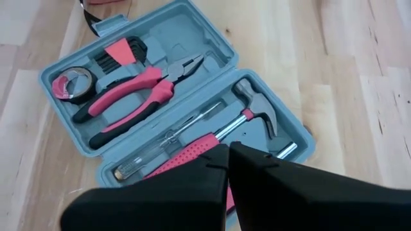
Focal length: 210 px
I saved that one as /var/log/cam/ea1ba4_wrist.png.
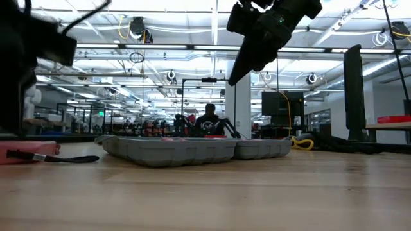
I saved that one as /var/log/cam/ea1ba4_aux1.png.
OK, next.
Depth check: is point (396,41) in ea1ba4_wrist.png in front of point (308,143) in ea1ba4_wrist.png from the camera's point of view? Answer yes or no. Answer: No
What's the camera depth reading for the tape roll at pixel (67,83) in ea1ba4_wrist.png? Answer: About 234 mm
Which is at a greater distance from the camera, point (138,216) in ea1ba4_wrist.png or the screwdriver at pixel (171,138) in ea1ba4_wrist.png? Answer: The screwdriver at pixel (171,138) in ea1ba4_wrist.png
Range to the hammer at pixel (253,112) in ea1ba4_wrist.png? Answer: About 232 mm
